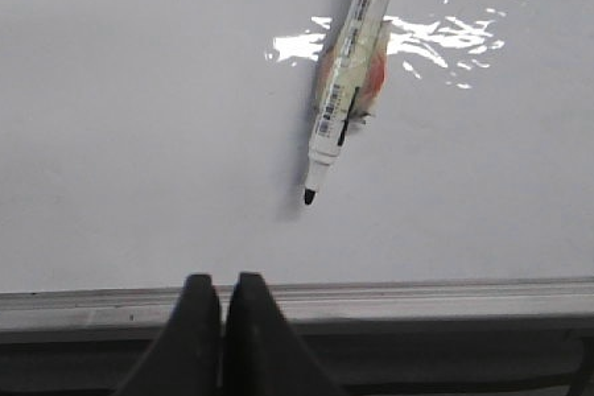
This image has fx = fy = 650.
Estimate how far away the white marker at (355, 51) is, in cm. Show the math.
True span ≈ 1.4 cm
Edges: (340, 47), (371, 57)
Apparent span = √((371 − 340)² + (57 − 47)²) = 33 px
Depth = focal length × true span / apparent span = 650 × 1.4 / 33 = 27.6 cm
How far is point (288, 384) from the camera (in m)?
0.079
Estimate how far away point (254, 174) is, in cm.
31.2
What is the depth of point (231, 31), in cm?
30.3
